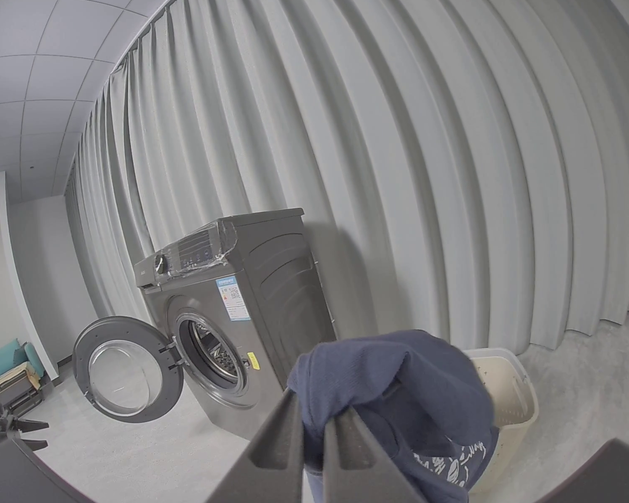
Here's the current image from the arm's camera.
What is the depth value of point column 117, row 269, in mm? About 1491mm from the camera.
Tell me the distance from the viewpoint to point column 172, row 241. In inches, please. Close to 51.2in.
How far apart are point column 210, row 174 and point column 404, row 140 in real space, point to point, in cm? ~101.0cm
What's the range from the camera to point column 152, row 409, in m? Its depth is about 0.591m.
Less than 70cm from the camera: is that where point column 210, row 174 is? no
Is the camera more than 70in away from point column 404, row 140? no
